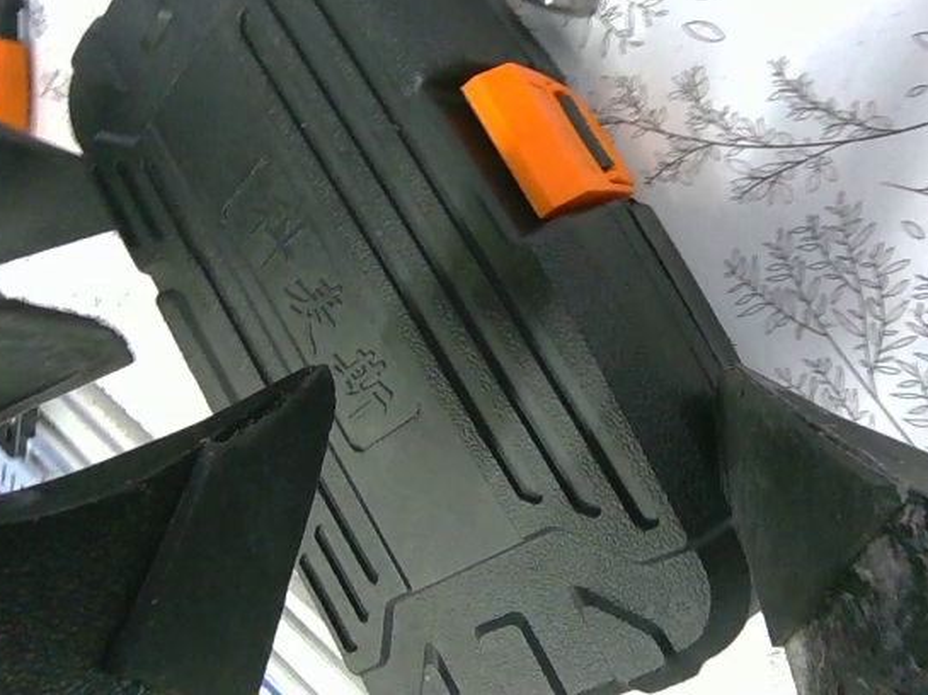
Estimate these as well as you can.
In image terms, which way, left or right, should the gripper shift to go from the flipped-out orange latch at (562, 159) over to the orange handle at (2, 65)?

left

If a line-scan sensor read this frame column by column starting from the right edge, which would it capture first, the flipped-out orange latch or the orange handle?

the flipped-out orange latch

